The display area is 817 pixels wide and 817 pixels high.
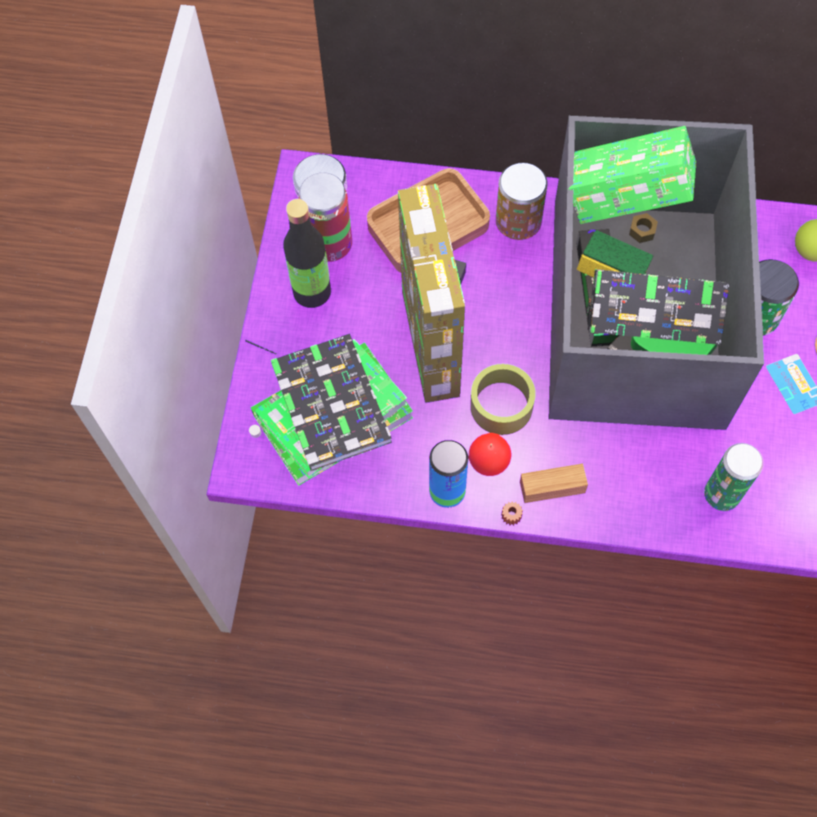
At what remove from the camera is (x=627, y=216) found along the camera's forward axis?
191.8 cm

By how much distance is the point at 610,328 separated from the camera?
1.68m

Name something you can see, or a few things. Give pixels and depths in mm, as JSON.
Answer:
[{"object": "sponge", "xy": [613, 256], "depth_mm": 1791}, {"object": "nut", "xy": [643, 221], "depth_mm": 1903}]

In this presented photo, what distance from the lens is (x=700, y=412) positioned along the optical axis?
1.72 meters

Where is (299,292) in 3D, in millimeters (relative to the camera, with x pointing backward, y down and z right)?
(-1825, -176, -165)

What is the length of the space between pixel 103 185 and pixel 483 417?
1.61 metres

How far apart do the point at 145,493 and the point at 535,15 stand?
3.517ft

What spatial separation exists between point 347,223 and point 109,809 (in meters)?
1.30

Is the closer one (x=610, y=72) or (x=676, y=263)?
(x=676, y=263)

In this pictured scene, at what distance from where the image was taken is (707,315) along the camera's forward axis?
167.6cm

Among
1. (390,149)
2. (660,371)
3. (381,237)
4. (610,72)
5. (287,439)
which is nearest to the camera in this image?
(660,371)

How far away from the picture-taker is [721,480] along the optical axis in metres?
1.64

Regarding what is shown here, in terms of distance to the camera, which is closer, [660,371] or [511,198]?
[660,371]

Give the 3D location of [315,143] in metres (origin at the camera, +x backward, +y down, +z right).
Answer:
(-3.023, -0.663, -0.232)

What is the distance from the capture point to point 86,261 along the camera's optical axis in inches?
113.92

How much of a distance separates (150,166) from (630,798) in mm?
1542

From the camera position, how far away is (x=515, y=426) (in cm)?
174.9

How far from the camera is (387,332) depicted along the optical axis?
1.84 meters
